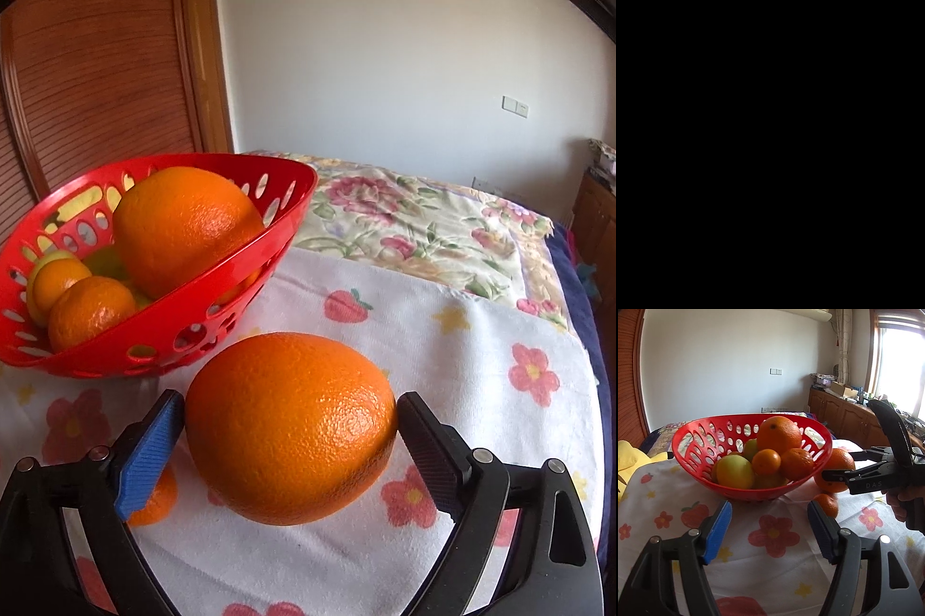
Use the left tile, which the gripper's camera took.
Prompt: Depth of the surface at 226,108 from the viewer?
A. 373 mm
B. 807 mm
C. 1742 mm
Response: C.

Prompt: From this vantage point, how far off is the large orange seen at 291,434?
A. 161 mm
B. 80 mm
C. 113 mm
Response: B.

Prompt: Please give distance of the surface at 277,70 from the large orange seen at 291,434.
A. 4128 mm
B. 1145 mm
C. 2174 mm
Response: C.

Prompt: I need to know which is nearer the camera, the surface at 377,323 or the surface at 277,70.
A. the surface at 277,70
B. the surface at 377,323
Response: B.

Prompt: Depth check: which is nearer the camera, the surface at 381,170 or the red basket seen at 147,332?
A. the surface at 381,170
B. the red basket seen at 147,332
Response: B.

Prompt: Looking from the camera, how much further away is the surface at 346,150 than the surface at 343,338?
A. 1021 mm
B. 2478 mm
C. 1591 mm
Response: C.

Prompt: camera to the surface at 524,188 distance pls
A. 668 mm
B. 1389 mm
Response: B.

